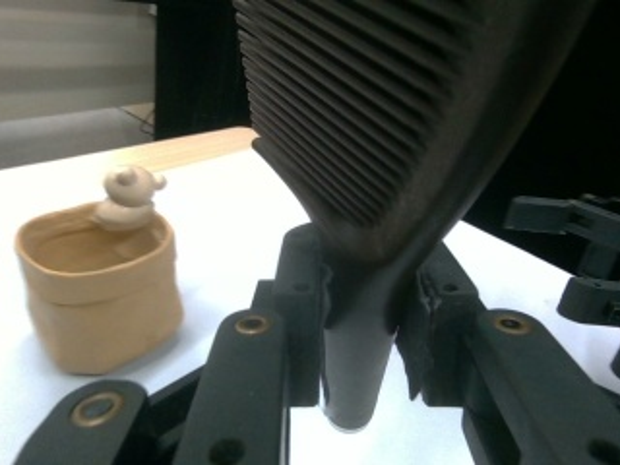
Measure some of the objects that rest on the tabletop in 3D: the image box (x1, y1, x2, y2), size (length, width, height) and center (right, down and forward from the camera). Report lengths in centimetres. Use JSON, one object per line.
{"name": "beige cup", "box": [16, 203, 182, 374], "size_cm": [7.4, 6.6, 7.7], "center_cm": [-11.8, 3.4, 24.4]}

